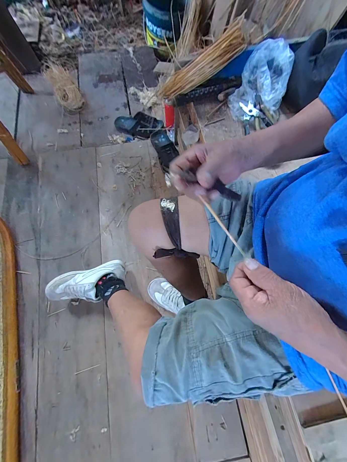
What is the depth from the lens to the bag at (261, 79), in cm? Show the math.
Edge pixels: (283, 38), (243, 120)
Real size across the line of sight ≈ 26.9 cm
Size in pixels = sqrt((283 - 243)^2 + (120 - 38)^2) = 91 px
Focal length ≈ 200 px
Depth = focal length * real size / size in pixels = 200 * 26.9 / 91 = 59.1 cm
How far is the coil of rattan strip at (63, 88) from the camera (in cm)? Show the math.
Edge pixels: (52, 63), (78, 111)
Real size across the line of sight ≈ 28.8 cm
Size in pixels = sqrt((78 - 52)^2 + (111 - 63)^2) = 55 px
Depth = focal length * real size / size in pixels = 200 * 28.8 / 55 = 104.7 cm
